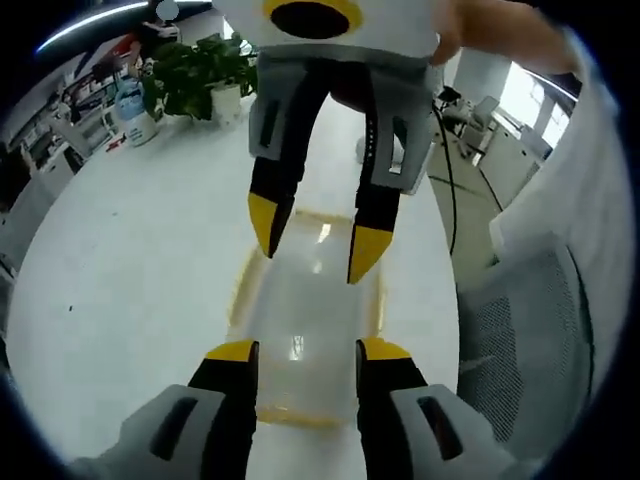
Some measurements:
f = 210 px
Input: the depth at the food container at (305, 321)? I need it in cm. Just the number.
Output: 22
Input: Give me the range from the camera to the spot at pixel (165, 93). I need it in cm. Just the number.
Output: 32
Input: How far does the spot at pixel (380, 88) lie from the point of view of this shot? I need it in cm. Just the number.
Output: 7
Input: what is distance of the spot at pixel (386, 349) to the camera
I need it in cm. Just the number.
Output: 9
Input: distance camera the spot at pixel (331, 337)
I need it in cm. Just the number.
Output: 21
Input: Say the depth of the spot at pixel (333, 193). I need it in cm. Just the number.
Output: 33
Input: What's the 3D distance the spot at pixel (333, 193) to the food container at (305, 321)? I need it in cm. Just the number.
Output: 21
